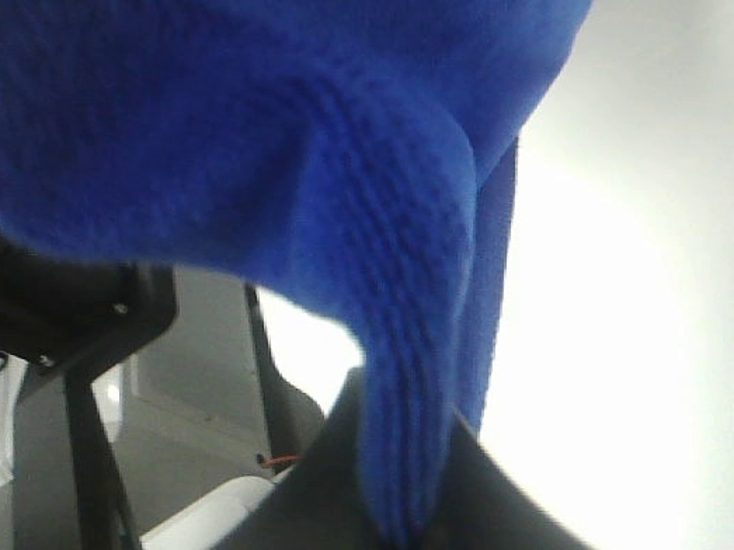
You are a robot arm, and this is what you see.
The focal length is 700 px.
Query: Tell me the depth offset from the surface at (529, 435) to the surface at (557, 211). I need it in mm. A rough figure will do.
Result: 56 mm
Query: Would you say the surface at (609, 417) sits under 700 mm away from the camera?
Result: Yes
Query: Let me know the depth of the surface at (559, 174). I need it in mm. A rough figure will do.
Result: 433 mm
